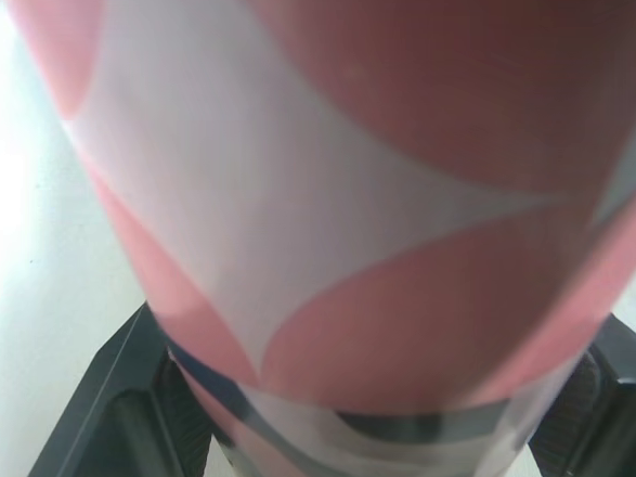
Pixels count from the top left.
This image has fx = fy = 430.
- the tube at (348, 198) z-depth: 0.05 m.
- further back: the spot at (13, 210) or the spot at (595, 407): The spot at (13, 210).
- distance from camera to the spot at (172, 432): 0.06 m.
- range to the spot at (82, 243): 0.13 m.
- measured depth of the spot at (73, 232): 0.14 m.
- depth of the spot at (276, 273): 0.05 m.
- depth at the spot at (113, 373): 0.06 m.
